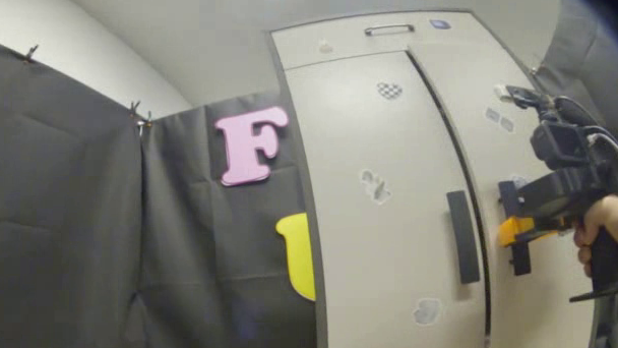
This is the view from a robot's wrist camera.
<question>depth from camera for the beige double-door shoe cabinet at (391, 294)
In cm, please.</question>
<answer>46.0 cm</answer>
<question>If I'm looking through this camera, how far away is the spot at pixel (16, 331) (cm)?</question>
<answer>44.0 cm</answer>
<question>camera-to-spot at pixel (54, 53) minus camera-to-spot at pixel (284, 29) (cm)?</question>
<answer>43.9 cm</answer>
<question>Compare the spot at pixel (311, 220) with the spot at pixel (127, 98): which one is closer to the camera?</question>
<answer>the spot at pixel (311, 220)</answer>
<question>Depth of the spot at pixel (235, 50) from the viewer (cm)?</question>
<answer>232.8 cm</answer>
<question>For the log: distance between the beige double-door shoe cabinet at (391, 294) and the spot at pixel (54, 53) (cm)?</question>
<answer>175.2 cm</answer>
